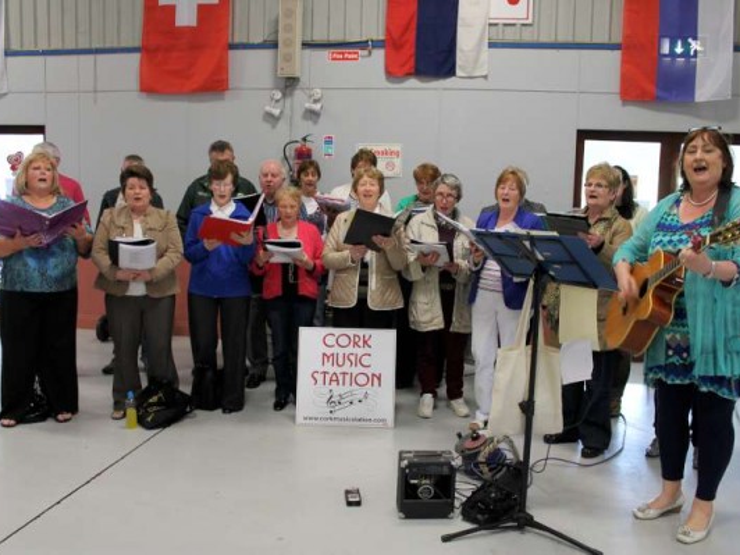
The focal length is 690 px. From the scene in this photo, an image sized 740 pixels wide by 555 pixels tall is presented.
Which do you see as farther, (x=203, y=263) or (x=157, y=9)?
(x=157, y=9)

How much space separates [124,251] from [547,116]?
3.96m

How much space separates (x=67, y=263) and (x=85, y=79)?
3.46 meters

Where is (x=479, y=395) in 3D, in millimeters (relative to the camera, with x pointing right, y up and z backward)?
(660, -715, -4159)

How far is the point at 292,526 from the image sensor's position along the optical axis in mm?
2940

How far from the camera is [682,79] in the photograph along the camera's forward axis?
19.4 feet

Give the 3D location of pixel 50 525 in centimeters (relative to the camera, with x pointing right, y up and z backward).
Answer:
(-134, -104, -291)

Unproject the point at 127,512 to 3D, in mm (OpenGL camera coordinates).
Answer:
(-1069, -1036, -3044)

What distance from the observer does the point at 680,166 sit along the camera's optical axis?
2.85 meters

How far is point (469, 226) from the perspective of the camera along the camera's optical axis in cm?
451

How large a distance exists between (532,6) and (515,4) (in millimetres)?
149

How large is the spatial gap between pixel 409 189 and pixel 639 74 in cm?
224

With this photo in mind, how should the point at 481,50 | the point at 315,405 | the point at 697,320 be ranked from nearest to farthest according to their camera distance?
the point at 697,320 → the point at 315,405 → the point at 481,50

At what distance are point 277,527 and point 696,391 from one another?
1859 millimetres

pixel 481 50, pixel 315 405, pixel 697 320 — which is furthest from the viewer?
pixel 481 50

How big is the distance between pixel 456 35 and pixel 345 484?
4.27 meters

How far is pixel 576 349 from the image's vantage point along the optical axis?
3.01m

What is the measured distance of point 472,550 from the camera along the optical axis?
109 inches

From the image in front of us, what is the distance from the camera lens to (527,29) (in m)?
6.11

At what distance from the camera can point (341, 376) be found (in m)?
4.24

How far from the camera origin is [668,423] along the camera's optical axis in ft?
9.76

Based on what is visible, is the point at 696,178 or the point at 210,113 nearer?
the point at 696,178

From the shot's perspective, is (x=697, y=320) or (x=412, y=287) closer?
(x=697, y=320)
